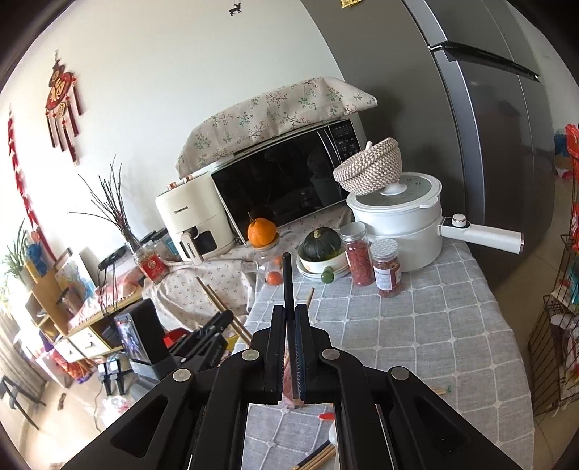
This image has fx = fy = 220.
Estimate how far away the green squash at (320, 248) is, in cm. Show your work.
True size ≈ 8.2 cm
Endpoints: (314, 230), (324, 260)
Size in the image = √((324 - 314)² + (260 - 230)²) = 32 px
Depth = focal length · true size / size in the image = 220 · 8.2 / 32 = 56.4 cm
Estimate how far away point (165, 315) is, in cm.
75.2
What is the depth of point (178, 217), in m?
0.667
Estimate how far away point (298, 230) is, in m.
0.716
